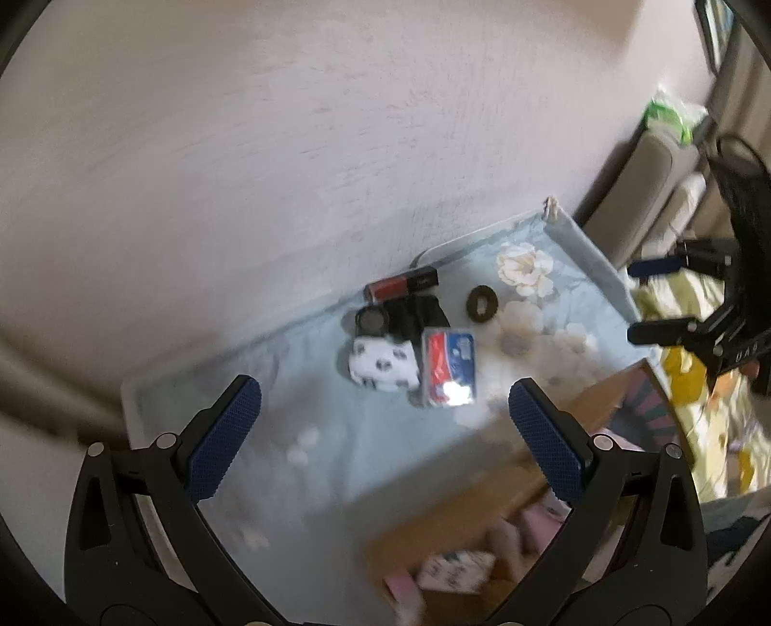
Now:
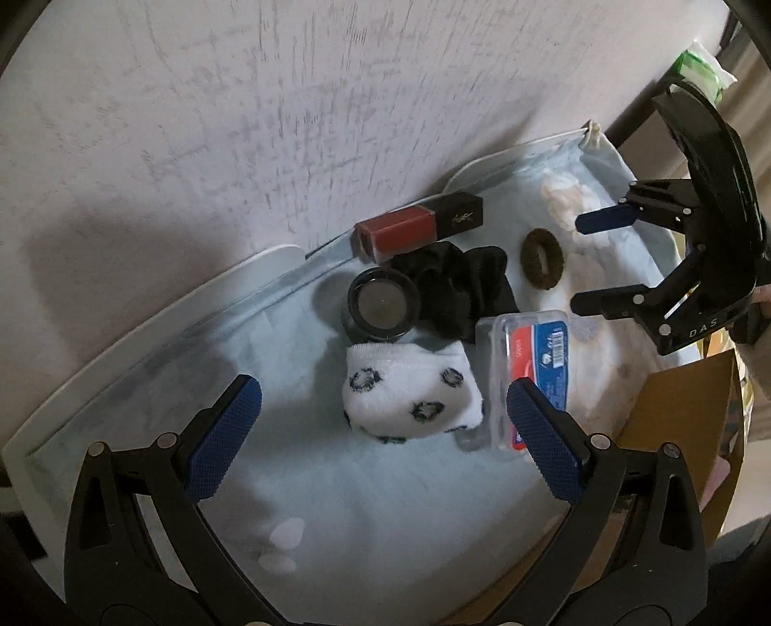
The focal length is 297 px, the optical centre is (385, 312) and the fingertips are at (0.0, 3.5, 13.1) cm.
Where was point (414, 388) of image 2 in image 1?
[378, 354]
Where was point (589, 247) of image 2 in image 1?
[531, 295]
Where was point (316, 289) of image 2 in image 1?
[344, 315]
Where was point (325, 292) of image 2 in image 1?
[348, 317]
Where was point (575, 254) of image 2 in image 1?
[514, 301]
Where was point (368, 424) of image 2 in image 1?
[356, 370]
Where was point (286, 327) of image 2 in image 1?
[326, 332]
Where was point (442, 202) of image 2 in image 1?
[413, 272]
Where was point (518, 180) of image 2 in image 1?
[476, 254]
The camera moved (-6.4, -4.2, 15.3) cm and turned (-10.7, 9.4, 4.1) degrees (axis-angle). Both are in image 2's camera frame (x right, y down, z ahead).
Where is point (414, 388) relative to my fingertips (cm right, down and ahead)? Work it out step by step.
In image 1: (378, 354)
Lens distortion: small
With the camera's turn undone = (378, 354) rotated by (10.7, -9.4, -4.1) degrees = (330, 301)
Shift in y = 301 - 388 = -87 px
Pixels from centre = 301 - 312 = -11 px
Depth = (focal length × move down - pixels from centre × move ahead) / shift = (297 × (-4.2) - (-11) × 15.3) / (-87) = (-1247.4 - (-168.3)) / (-87) = -1079.1 / (-87) = 12.4 cm
Right of the camera = (x - centre x) × depth / focal length = (414 - 385) × 12.4 / 297 = 1.2 cm
Down from the camera = (y - centre y) × depth / focal length = (388 - 312) × 12.4 / 297 = 3.2 cm
From the fingertips = (right, down, depth) - fingertips = (1.2, 3.2, 12.4) - (0.0, 3.5, 13.1) = (1.2, -0.3, -0.7) cm
Between the fingers? yes
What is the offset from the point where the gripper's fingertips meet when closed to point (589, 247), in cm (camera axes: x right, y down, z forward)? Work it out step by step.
In image 1: (531, 295)
Lens distortion: too large to triangulate
Depth ≈ 22.6 cm
Right of the camera ≈ 19.2 cm
Down from the camera ≈ -6.2 cm
From the fingertips = (right, down, depth) - fingertips = (19.2, -6.2, 22.6) - (0.0, 3.5, 13.1) = (19.2, -9.7, 9.5) cm
Between the fingers? no
